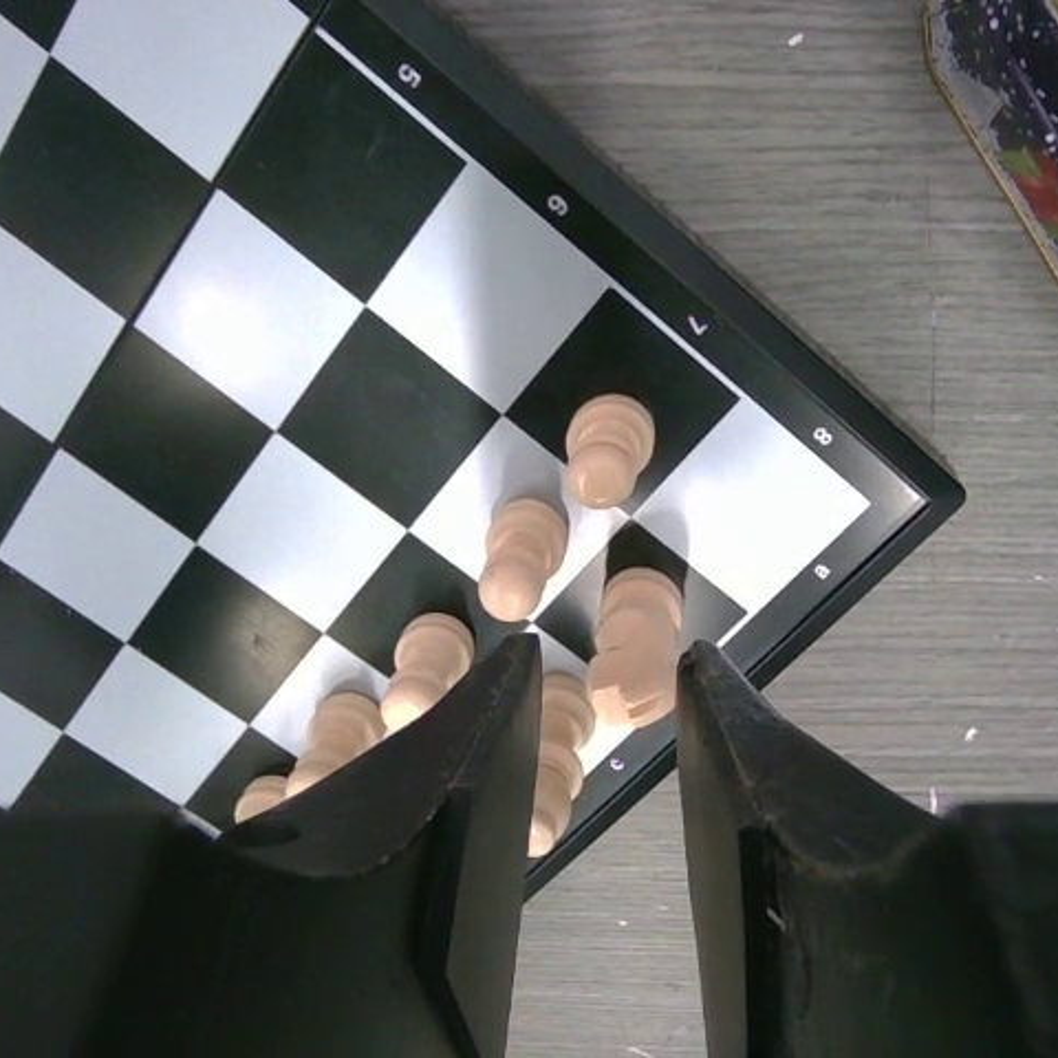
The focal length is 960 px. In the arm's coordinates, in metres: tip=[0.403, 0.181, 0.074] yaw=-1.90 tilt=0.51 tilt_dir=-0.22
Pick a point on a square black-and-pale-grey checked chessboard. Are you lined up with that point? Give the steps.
Square black-and-pale-grey checked chessboard: at (181, 285)
Spot straight below the gripper: (618, 553)
Offset right in the picture ≈ -0.079 m
Offset up in the picture ≈ 0.052 m
Picture right, in the arm's axes = (cos(yaw), sin(yaw)) = (cos(-1.90), sin(-1.90)) = (-0.323, -0.946)
Picture up, in the arm's axes = (-sin(yaw), cos(yaw)) = (0.946, -0.323)
Move = offset right * picture right + offset up * picture up = -0.079 * (-0.323, -0.946) + 0.052 * (0.946, -0.323) = (0.075, 0.058) m
Goal = tip + move = (0.403, 0.181) + (0.075, 0.058) = (0.478, 0.239) m
Length of the move = sqrt(0.075^2 + 0.058^2) = 0.095 m
Lined up (within 0.02 m)? 0.095 >= 0.02, so no
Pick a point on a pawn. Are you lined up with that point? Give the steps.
Pawn: at (609, 430)
Spot straight below the gripper: (618, 553)
Offset right in the picture ≈ -0.001 m
Offset up in the picture ≈ 0.028 m
Picture right, in the arm's axes = (cos(yaw), sin(yaw)) = (cos(-1.90), sin(-1.90)) = (-0.323, -0.946)
Picture up, in the arm's axes = (-sin(yaw), cos(yaw)) = (0.946, -0.323)
Move = offset right * picture right + offset up * picture up = -0.001 * (-0.323, -0.946) + 0.028 * (0.946, -0.323) = (0.027, -0.008) m
Goal = tip + move = (0.403, 0.181) + (0.027, -0.008) = (0.430, 0.173) m
Length of the move = sqrt(0.027^2 + (-0.008)^2) = 0.028 m
Lined up (within 0.02 m)? 0.028 >= 0.02, so no
